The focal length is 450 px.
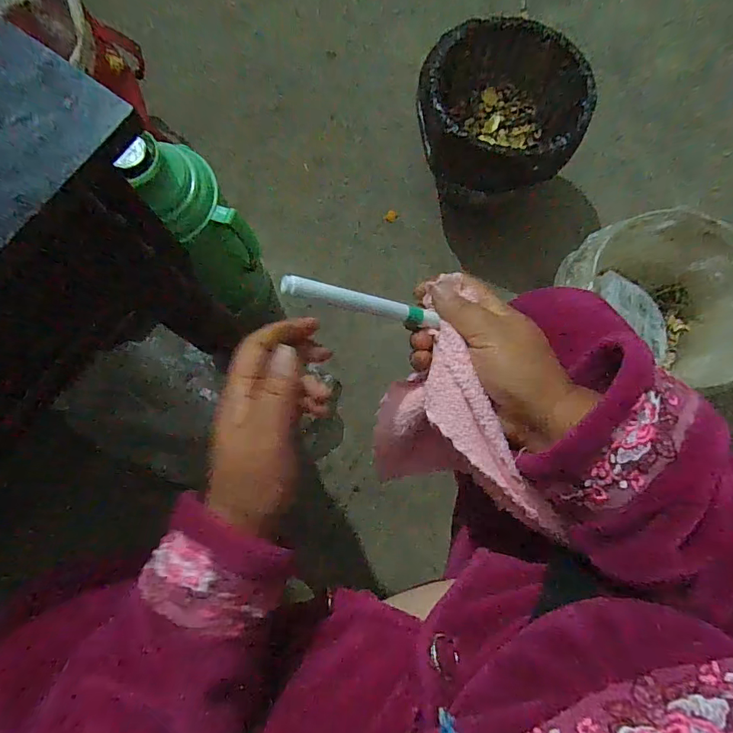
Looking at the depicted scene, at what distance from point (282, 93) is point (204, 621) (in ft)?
3.248

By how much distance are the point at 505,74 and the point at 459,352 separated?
28.74 inches

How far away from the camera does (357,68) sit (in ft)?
3.010

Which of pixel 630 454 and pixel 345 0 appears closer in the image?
pixel 630 454

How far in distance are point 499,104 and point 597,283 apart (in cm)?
41.0

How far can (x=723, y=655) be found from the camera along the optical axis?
17.9 centimetres

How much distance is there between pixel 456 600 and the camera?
279 millimetres

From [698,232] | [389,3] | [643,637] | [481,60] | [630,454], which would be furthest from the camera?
[389,3]

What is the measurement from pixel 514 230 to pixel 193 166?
23.56 inches

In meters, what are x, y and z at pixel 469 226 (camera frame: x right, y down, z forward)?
(0.204, -0.278, 0.886)

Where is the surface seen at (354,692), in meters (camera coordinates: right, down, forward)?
(-0.007, 0.190, 0.260)

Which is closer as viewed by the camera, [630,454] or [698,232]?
[630,454]

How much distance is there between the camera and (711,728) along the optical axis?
15.7cm

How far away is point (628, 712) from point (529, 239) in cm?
83.0

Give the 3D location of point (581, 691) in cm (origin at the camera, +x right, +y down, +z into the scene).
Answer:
(8.7, 13.1, 18.0)

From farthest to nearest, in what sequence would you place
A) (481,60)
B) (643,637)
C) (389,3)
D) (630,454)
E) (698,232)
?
(389,3) > (481,60) > (698,232) > (630,454) > (643,637)

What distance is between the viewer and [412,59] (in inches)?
36.52

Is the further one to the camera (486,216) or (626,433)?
(486,216)

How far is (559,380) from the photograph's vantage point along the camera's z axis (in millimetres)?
284

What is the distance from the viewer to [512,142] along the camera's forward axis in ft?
2.689

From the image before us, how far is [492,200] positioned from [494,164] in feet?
0.209

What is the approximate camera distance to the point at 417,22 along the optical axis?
90.5cm

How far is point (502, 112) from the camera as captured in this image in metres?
0.807
